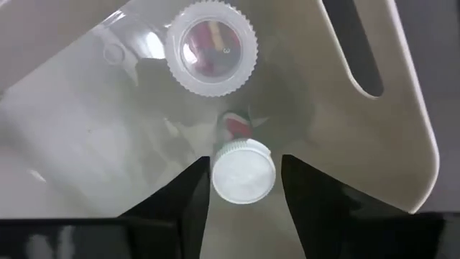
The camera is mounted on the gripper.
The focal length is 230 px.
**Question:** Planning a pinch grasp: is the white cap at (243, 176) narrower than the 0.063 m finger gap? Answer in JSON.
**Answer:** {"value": true}

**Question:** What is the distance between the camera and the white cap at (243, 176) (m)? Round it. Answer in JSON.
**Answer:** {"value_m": 0.09}

